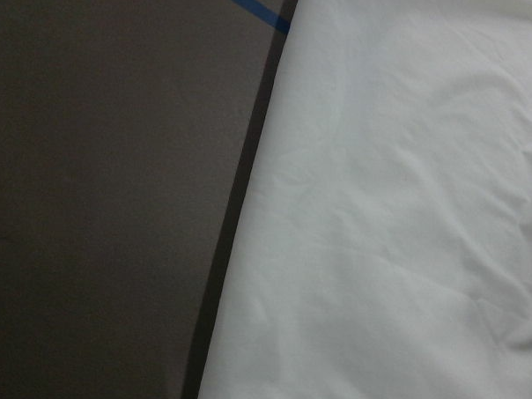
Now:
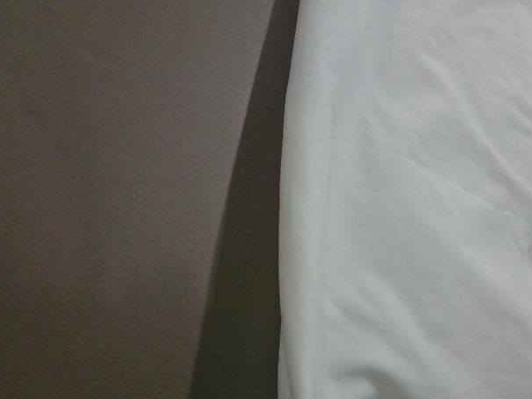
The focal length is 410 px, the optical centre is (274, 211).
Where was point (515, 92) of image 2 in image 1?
[490, 176]
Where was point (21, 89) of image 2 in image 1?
out of view
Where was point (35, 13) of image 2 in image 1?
[16, 140]
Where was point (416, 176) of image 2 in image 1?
[387, 272]
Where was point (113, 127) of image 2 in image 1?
[86, 246]
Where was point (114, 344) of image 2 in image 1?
out of view
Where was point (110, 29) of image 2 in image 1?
[89, 150]
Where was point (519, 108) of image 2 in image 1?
[493, 193]
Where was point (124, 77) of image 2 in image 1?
[100, 196]
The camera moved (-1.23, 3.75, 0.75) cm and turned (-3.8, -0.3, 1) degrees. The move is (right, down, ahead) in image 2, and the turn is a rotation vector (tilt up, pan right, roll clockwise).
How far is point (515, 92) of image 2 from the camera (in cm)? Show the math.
Same point in image 1: (490, 176)
Lens distortion: small
Without the rotation = (490, 176) rotated by (3.8, 0.3, -1) degrees = (494, 144)
Parallax in y = 144 − 92 = 52 px
Pixels from centre = 144 − 211 = -67 px
Depth = (focal length × move down − pixels from centre × move ahead) ÷ parallax = (410 × 3.75 − (-67) × 0.75) ÷ 52 = (1537.5 − (-50.25)) ÷ 52 = 1587.75 ÷ 52 = 30.5 cm
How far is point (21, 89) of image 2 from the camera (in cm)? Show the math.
Same point in image 1: out of view, so can't triangulate
Estimated depth ≈ 14.7 cm
